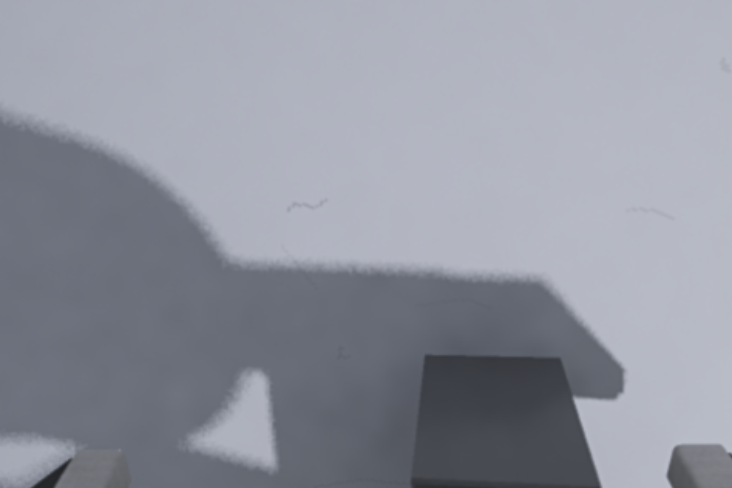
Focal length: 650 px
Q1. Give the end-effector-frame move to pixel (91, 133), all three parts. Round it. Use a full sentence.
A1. My fingers reach pixel (91, 133) once I move 5 centimeters to the left, 5 centimeters up and 3 centimeters forward.

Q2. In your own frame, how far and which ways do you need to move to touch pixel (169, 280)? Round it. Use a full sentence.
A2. From the current fingertip position, pixel (169, 280) is reached by moving 4 centimeters to the left, 2 centimeters up and 3 centimeters forward.

